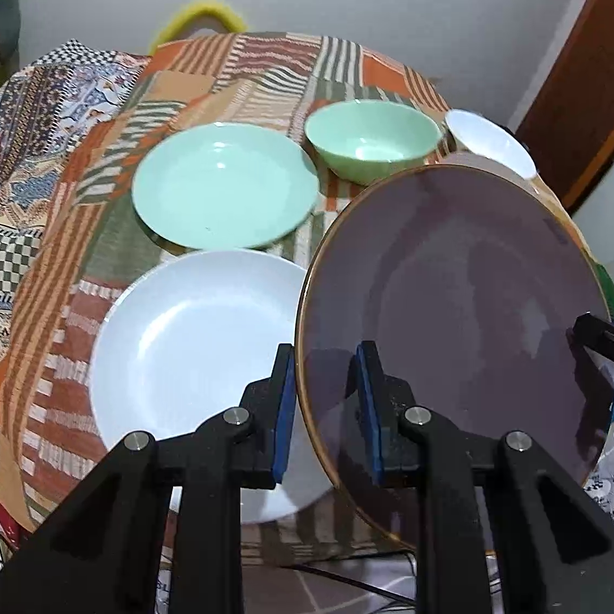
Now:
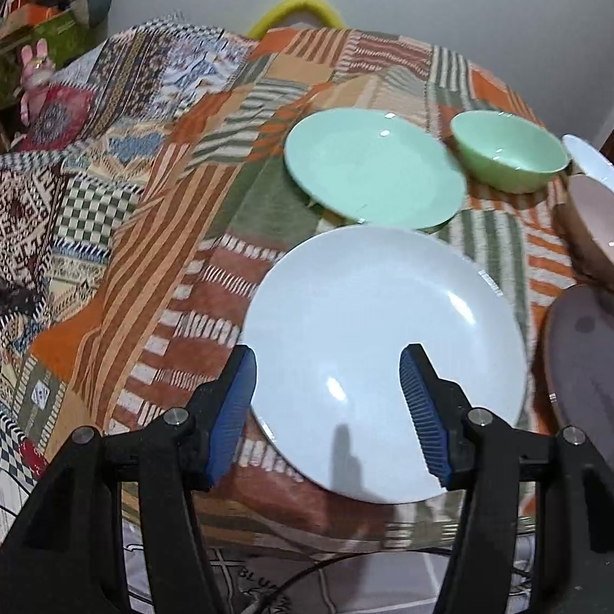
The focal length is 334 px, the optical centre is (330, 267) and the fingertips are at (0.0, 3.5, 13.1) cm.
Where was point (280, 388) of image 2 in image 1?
[122, 420]
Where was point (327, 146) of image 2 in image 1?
[177, 172]
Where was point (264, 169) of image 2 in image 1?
[118, 206]
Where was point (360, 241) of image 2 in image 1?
[191, 272]
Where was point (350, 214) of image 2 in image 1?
[189, 242]
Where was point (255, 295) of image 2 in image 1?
[99, 337]
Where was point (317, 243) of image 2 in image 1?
[147, 281]
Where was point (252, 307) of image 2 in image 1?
[95, 349]
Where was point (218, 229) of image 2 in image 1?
[82, 272]
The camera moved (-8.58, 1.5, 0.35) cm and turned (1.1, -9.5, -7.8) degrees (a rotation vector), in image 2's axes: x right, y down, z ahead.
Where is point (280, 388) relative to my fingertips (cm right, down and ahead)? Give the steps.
Same point in image 1: (122, 420)
Lens distortion: too large to triangulate
Depth ≈ 18.1 cm
Right of the camera ≈ -2.9 cm
Down from the camera ≈ 6.9 cm
Offset = (right, down, depth) − fingertips = (-2.9, 6.9, 18.1) − (0.0, 3.5, 13.1) = (-2.9, 3.4, 5.0) cm
Between the fingers? no
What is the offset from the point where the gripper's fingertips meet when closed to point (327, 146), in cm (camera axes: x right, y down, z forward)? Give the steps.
Same point in image 1: (177, 172)
Lens distortion: too large to triangulate
Depth ≈ 32.8 cm
Right of the camera ≈ -0.4 cm
Down from the camera ≈ -12.4 cm
Offset = (right, down, depth) − fingertips = (-0.4, -12.4, 32.8) − (0.0, 3.5, 13.1) = (-0.4, -15.9, 19.7) cm
Between the fingers? no
